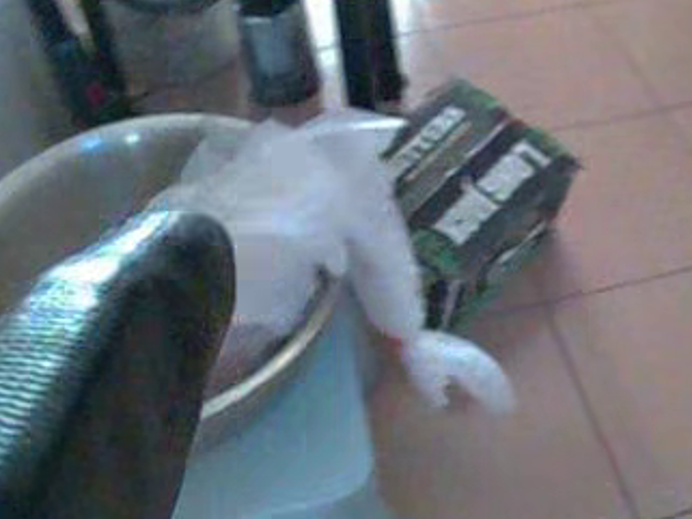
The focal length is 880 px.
Is point (78, 429) more remote from the camera than point (619, 360)? Answer in JSON.
=> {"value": false}
need distance point (440, 339) to point (619, 360)
Measure in centimetres. Answer in JSON.
=> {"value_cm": 29.4}
Give me the range from the camera to point (649, 423). Measure in centimetres. Answer in JSON.
=> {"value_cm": 88.9}
